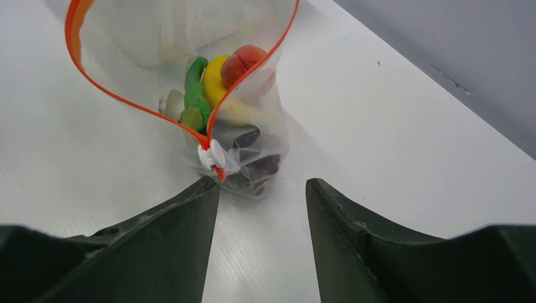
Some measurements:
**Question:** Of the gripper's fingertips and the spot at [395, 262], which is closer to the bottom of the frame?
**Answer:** the spot at [395, 262]

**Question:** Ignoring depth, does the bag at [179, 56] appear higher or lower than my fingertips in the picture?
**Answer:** higher

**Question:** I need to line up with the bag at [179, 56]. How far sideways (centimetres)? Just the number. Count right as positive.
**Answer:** -13.8

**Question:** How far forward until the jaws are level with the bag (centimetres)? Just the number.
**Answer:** 31.8

